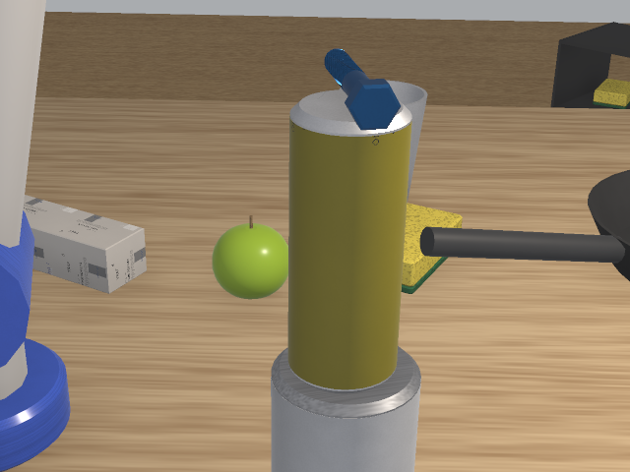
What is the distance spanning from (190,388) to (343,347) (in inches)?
9.30

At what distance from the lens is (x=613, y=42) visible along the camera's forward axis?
200.9cm

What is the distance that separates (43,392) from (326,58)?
279mm

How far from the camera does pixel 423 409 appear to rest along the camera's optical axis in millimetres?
640

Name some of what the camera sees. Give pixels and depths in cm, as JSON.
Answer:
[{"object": "bolt", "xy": [362, 92], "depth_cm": 38.8}]

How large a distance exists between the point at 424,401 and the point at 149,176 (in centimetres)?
45.4

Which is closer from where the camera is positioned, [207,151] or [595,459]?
[595,459]

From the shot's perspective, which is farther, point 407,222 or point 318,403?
point 407,222

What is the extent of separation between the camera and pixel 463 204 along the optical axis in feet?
3.102

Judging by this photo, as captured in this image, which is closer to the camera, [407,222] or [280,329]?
[280,329]

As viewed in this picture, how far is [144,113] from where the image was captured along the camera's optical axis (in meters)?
1.175

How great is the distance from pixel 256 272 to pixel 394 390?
0.941 ft

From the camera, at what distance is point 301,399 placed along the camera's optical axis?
1.511ft

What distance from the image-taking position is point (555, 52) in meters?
4.747

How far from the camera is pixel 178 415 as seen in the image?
0.629 metres

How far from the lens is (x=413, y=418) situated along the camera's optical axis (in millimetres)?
477

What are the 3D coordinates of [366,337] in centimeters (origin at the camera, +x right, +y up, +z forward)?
(2.3, -4.6, 44.7)

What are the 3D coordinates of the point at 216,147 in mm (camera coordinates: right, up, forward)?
(-108, 96, 1073)
